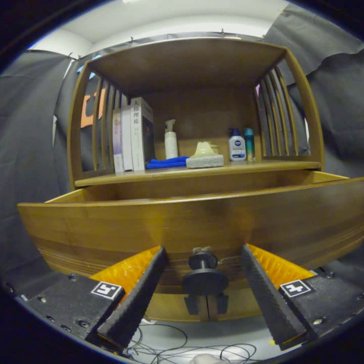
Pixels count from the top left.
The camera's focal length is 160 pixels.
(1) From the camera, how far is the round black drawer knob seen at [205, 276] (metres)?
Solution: 0.101 m
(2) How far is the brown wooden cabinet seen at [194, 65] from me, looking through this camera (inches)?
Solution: 15.1 in
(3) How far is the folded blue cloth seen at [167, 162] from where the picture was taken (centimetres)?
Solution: 48.5 cm
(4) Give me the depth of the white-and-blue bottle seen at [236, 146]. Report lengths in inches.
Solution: 21.8 in
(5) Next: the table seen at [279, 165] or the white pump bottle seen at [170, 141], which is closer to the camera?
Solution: The table
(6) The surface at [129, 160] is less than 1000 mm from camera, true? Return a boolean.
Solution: True
